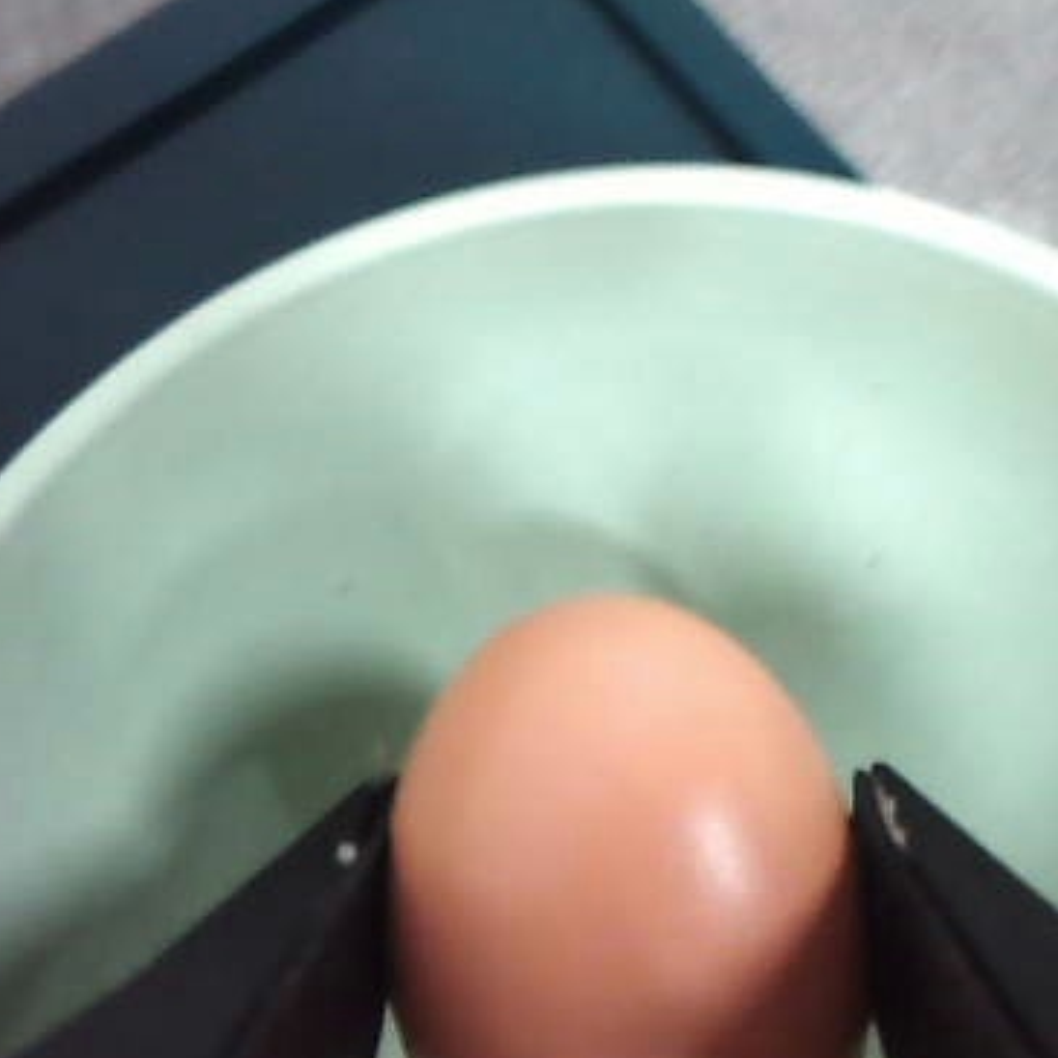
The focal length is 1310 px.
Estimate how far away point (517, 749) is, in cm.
10.2
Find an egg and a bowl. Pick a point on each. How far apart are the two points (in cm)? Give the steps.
Egg: pixel (624, 902), depth ≈ 9.5 cm
Bowl: pixel (1050, 569), depth ≈ 13.4 cm
Difference across the image ≈ 4.8 cm
Depth difference = 13.4 - 9.5 = 3.9 cm
Total distance = sqrt(difference across the image^2 + depth difference^2) = sqrt(4.8^2 + 3.9^2) = 6.2 cm
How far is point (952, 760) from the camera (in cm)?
14.8
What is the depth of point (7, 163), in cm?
16.9
